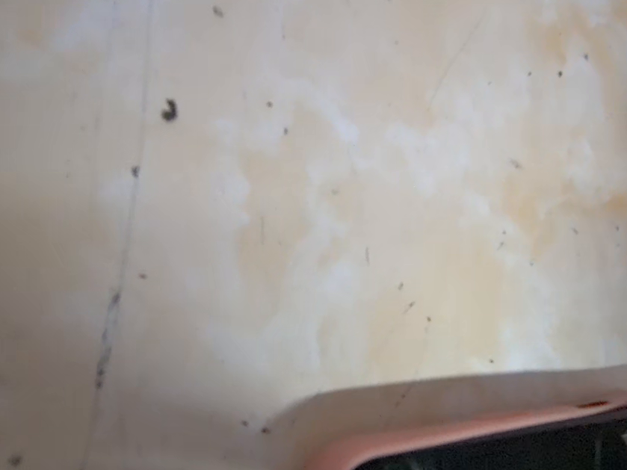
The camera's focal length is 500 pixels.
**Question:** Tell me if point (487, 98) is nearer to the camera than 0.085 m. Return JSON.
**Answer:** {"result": false}

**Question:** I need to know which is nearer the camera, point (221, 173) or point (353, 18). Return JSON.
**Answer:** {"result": "point (221, 173)"}

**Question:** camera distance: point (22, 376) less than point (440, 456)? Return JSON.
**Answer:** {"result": true}

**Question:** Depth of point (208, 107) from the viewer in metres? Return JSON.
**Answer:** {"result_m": 0.099}

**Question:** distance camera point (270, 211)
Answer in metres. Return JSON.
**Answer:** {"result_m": 0.103}

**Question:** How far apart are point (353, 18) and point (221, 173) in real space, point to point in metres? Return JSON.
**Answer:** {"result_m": 0.050}

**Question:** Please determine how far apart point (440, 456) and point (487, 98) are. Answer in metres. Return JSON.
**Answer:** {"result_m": 0.093}

